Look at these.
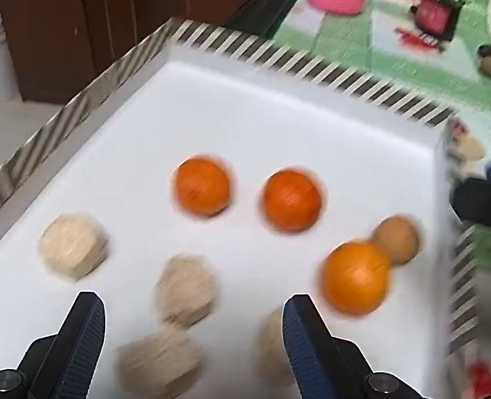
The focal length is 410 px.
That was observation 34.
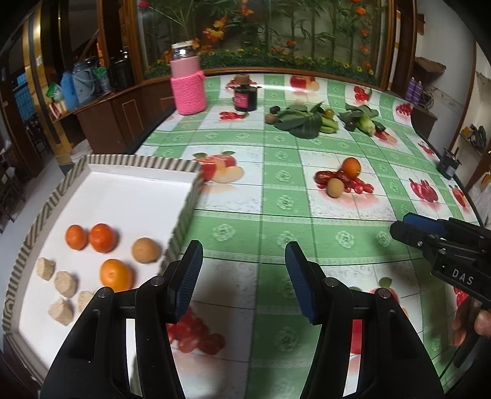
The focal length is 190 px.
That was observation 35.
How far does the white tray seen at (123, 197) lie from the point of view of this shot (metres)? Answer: approximately 0.225 m
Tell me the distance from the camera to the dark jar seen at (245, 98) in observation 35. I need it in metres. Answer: approximately 0.397 m
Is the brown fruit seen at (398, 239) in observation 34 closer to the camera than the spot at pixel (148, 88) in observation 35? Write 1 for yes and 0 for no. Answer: 1
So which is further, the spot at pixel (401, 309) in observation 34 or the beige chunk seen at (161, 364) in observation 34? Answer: the spot at pixel (401, 309) in observation 34
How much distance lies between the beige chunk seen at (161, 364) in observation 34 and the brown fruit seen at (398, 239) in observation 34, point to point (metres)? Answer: approximately 0.130 m
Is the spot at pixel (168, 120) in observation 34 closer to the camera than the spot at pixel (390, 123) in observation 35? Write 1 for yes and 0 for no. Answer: 1
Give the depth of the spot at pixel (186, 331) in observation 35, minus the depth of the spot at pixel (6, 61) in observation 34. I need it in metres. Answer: -1.358 m
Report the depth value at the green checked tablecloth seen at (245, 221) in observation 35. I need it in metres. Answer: approximately 0.211 m
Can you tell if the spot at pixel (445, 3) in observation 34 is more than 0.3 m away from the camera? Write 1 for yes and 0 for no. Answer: 1
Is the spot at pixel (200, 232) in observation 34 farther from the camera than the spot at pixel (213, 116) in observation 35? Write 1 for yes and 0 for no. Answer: 0
